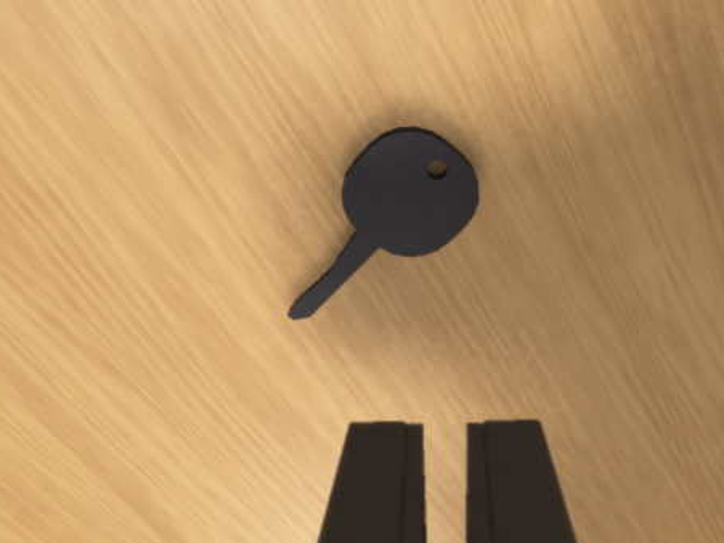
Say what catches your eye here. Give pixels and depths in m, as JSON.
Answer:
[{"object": "key", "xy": [398, 204], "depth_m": 0.153}]

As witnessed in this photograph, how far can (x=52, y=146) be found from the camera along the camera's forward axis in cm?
15.2

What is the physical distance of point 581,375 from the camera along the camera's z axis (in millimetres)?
177

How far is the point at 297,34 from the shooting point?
139 millimetres

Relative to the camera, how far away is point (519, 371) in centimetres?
17.7

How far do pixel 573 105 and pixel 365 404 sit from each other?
0.277 feet

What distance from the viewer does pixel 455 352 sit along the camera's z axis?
175 millimetres

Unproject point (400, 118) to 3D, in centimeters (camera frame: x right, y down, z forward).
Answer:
(0.8, -2.9, 14.6)

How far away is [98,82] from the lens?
0.145 meters

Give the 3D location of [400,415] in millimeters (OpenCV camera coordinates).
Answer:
(10, 35, 185)

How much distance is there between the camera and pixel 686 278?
0.163 m

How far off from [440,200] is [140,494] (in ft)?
0.365

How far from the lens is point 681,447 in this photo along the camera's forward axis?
18.8cm
